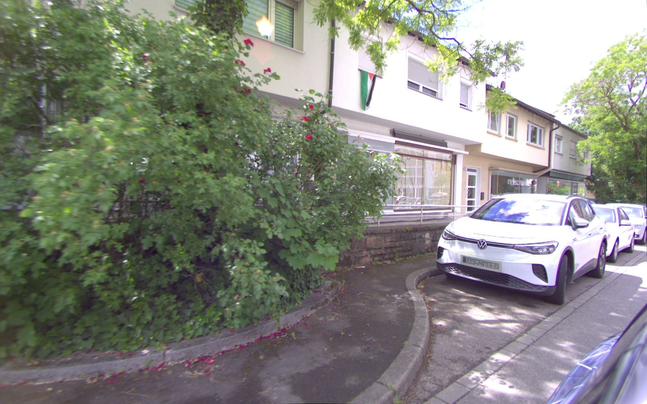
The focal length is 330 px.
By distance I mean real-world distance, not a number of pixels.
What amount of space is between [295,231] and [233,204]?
0.75 meters

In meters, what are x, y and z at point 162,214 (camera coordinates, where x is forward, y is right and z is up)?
(2.57, -1.20, -0.12)

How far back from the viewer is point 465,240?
544 cm

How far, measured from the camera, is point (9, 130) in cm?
220

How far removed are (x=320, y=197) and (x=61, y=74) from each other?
7.86 feet

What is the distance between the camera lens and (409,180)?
13.0 m

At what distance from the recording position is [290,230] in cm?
335

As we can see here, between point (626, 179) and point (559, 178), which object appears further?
point (559, 178)

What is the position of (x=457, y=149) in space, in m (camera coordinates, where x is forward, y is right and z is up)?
(15.08, 6.21, 2.09)

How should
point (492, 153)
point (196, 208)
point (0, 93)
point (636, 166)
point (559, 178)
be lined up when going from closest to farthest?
point (196, 208), point (0, 93), point (492, 153), point (636, 166), point (559, 178)

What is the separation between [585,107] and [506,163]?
9156mm

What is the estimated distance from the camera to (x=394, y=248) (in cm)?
664

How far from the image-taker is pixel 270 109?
317cm

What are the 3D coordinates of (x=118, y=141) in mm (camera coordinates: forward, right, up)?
(1684, -1010, 272)

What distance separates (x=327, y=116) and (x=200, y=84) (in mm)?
1955

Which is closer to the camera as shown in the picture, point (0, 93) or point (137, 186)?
point (137, 186)

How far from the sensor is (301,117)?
11.8 ft

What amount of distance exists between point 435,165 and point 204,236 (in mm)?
12540

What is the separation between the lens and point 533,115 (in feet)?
64.7

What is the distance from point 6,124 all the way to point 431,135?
1402cm

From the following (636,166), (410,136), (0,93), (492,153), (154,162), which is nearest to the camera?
(154,162)

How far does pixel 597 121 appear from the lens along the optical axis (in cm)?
2574

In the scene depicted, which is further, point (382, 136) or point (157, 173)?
point (382, 136)
